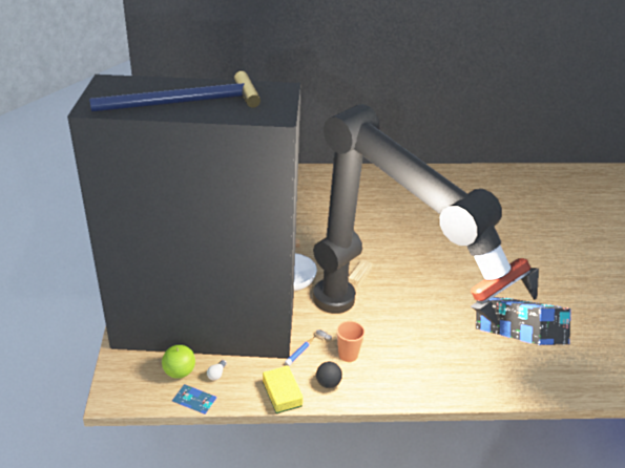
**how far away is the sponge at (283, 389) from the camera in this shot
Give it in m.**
1.54 m.

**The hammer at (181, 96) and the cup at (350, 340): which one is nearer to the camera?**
The hammer.

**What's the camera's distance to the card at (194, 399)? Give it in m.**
1.56 m.

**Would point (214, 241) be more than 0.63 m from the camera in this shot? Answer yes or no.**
Yes.

